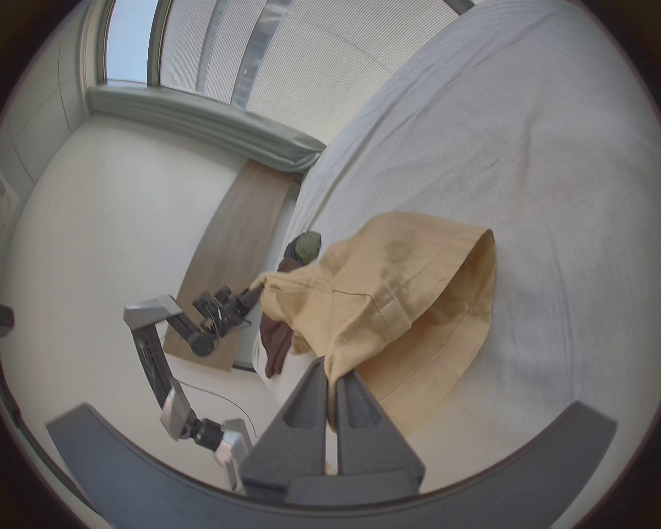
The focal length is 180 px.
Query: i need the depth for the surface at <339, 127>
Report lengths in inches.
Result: 42.2 in
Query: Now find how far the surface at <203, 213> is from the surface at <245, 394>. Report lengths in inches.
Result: 44.4 in
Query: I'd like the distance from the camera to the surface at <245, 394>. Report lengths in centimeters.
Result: 77.8 cm
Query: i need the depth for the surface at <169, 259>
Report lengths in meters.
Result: 0.820 m
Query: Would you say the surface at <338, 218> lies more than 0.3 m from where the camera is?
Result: yes
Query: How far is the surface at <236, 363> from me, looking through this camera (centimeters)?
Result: 82.6 cm
